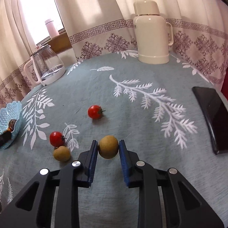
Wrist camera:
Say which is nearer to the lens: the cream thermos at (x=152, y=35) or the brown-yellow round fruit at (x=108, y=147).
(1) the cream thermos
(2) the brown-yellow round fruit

2

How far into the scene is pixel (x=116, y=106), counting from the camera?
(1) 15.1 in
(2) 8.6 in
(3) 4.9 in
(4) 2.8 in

2

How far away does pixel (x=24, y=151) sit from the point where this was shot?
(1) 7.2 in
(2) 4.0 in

1

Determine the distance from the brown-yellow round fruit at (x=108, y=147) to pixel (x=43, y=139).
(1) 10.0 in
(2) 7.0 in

2

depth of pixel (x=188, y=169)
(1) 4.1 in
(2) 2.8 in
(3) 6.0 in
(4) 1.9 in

1

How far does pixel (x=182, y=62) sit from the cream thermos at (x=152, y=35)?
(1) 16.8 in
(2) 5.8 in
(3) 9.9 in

2

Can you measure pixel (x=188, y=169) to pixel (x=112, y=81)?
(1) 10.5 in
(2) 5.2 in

1

